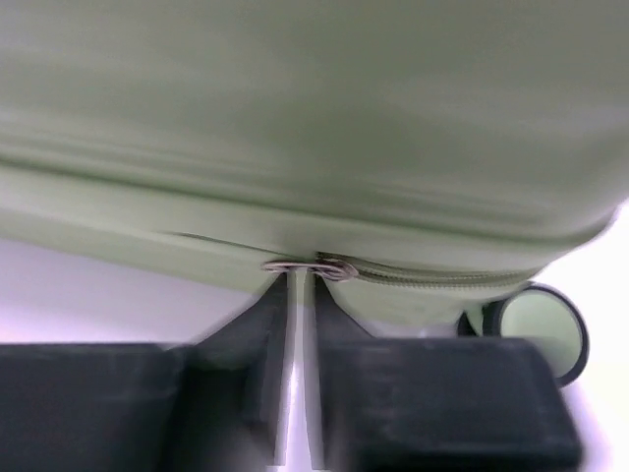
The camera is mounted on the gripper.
Query: Which is at a greater distance from the camera, pixel (390, 292) or pixel (210, 181)?
Result: pixel (390, 292)
Query: Give me the depth of pixel (230, 143). Use mm.
Result: about 93 millimeters
Query: What depth does the camera see pixel (297, 81) at, in mm?
Result: about 74 millimeters
Query: Using depth, how far is pixel (210, 181) from pixel (7, 138), in mm?
Result: about 59 millimeters
Query: More than 200 millimeters between the camera and pixel (7, 138)? (Y/N)
Result: N
Query: Camera distance of pixel (531, 108), in mm?
Result: about 71 millimeters
Query: Tell me how far into the scene pixel (304, 95) sits, measured from the camera. Use mm.
Result: about 77 millimeters
